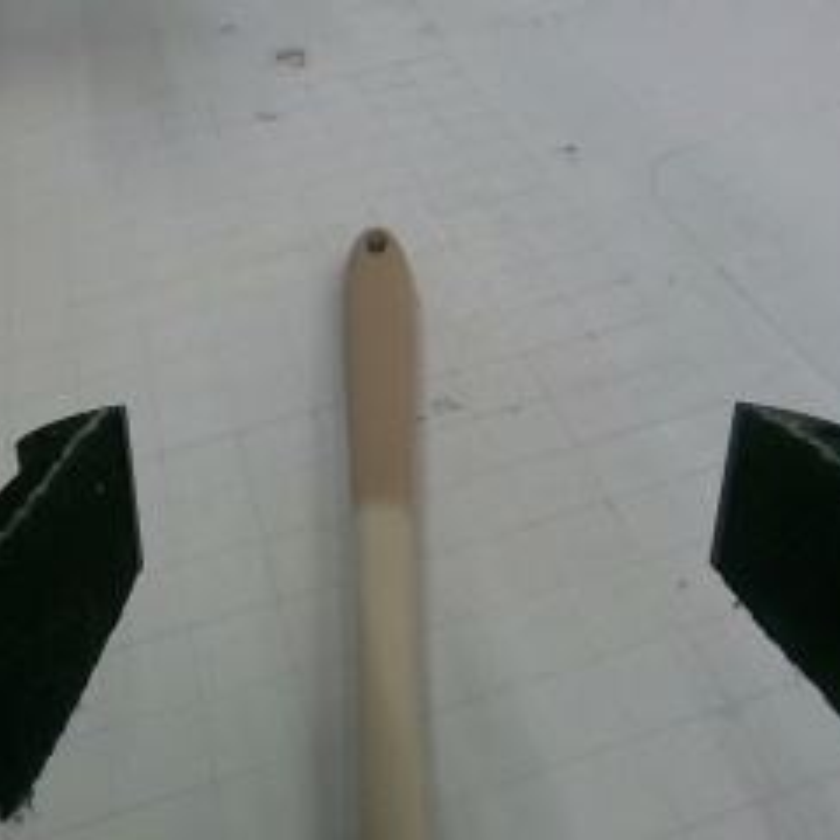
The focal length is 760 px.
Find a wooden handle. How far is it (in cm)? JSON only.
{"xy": [379, 281], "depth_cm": 25.0}
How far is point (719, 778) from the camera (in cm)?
16.5
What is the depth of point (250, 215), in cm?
30.5
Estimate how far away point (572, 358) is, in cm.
24.3
